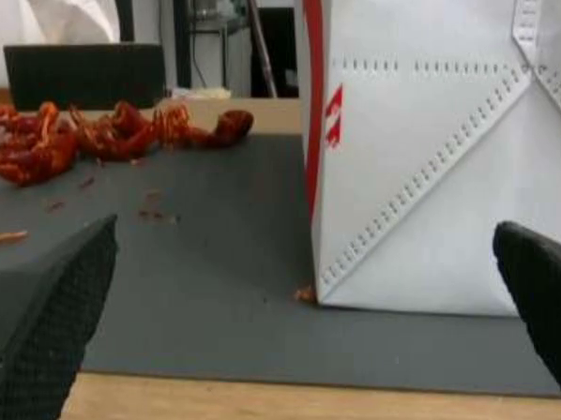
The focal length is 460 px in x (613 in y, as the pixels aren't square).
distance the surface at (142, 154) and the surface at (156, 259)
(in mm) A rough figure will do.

Approx. 232 mm.

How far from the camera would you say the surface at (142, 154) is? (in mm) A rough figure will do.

Approx. 490 mm.

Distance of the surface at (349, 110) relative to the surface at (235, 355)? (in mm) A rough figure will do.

Approx. 98 mm.

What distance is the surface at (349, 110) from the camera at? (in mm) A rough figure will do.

Approx. 212 mm.

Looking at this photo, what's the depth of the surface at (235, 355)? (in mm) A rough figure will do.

Approx. 198 mm.

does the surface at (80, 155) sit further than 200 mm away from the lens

Yes.

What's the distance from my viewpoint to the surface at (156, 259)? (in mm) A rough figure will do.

Approx. 281 mm.

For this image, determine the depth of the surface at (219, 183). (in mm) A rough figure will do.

Approx. 407 mm.

